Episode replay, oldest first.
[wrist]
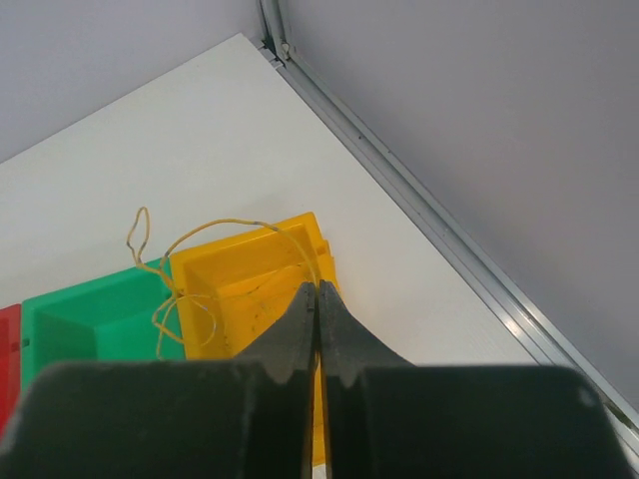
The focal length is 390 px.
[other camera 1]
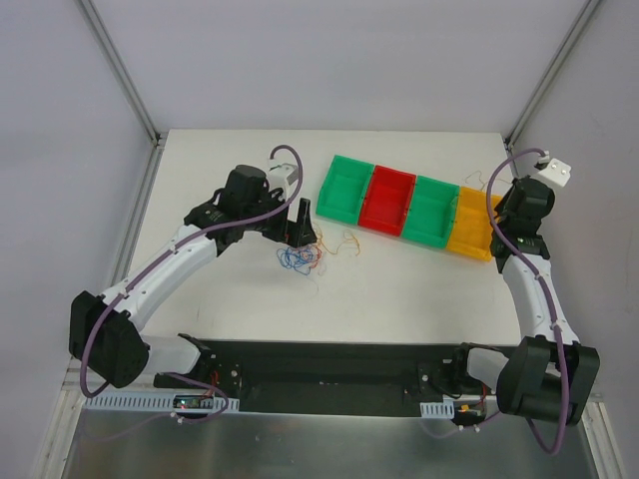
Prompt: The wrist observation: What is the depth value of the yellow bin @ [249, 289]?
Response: about 363 mm

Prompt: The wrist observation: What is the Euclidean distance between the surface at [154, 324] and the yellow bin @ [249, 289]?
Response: about 93 mm

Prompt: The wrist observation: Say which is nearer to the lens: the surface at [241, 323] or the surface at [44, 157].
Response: the surface at [241, 323]

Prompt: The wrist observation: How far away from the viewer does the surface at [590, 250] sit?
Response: about 282 mm

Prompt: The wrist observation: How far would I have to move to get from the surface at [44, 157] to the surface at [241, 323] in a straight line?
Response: about 327 mm

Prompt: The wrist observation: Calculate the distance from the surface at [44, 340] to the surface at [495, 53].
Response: about 388 mm

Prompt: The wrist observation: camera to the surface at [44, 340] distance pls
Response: about 299 mm

